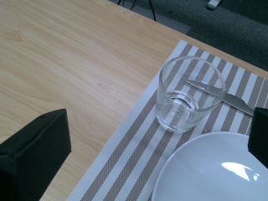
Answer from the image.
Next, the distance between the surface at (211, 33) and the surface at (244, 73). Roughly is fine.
114 centimetres
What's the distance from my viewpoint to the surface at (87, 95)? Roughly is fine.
28 centimetres
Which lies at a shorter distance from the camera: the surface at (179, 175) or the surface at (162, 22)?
the surface at (179, 175)
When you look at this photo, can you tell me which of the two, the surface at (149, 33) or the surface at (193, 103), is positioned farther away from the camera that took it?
the surface at (149, 33)
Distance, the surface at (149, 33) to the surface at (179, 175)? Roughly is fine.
26 centimetres
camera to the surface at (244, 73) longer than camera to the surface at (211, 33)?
no
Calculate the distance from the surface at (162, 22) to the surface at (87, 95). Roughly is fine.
125 centimetres
